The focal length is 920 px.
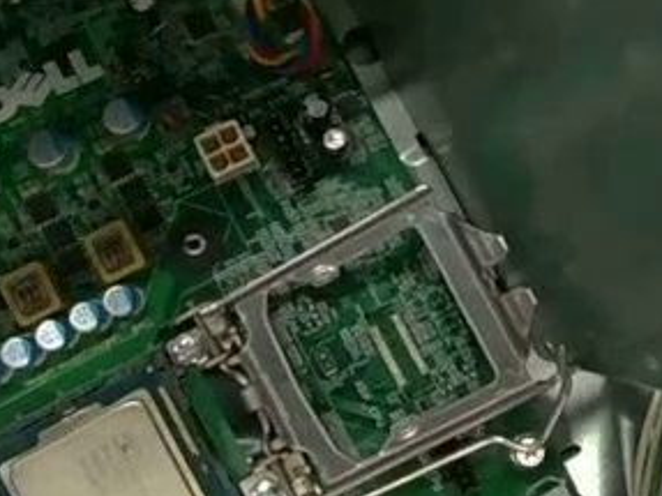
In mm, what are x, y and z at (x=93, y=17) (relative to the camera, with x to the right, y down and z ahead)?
(-52, -52, 210)

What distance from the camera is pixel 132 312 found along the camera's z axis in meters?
0.21

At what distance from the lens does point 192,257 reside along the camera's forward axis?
209 mm

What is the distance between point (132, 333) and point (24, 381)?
0.02 metres

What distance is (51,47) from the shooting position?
0.21 meters

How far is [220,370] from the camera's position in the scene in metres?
0.20

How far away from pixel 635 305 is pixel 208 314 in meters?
0.10

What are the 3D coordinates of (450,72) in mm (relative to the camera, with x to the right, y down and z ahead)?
(22, -33, 168)

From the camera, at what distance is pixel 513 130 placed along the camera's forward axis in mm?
151

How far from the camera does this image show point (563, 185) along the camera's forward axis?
140 millimetres

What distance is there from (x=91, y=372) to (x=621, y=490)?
4.94 inches

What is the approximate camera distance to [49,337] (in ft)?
0.65

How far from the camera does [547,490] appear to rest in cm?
20.9

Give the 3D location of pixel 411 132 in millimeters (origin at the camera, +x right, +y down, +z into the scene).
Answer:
(20, -28, 219)

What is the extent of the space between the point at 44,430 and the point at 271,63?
0.298 feet

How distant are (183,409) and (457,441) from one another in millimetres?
60

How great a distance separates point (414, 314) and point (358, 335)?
0.044ft

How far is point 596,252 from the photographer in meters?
0.14
